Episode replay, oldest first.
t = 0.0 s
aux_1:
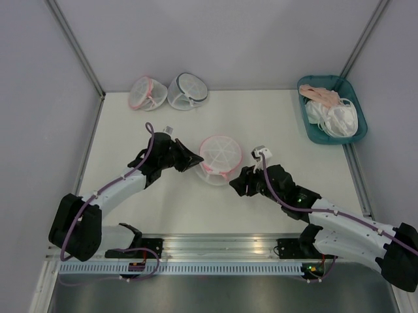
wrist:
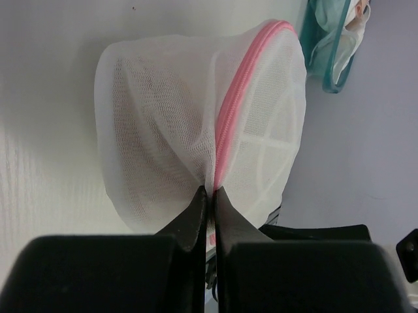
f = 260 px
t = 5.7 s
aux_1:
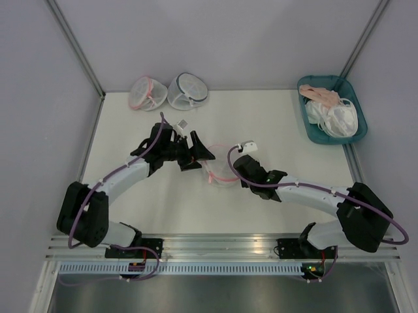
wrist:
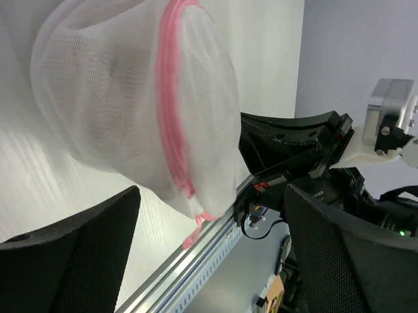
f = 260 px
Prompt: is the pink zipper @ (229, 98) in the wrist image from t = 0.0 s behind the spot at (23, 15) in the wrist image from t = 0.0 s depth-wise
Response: no

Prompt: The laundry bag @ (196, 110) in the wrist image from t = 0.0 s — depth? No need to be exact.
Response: Measured from the camera, the laundry bag @ (196, 110) in the wrist image from t = 0.0 s is 15 cm away.

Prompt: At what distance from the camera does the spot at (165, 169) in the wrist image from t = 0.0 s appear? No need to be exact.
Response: The spot at (165, 169) in the wrist image from t = 0.0 s is at a depth of 16 cm.

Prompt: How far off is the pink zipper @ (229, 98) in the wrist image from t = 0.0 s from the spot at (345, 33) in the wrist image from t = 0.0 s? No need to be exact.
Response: distance from the spot at (345, 33) in the wrist image from t = 0.0 s to the pink zipper @ (229, 98) in the wrist image from t = 0.0 s is roughly 54 cm

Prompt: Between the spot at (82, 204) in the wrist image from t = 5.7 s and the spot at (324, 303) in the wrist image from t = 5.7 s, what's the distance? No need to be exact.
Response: The spot at (82, 204) in the wrist image from t = 5.7 s and the spot at (324, 303) in the wrist image from t = 5.7 s sit about 22 cm from each other.

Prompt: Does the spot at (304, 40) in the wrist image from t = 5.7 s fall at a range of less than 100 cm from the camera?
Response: yes

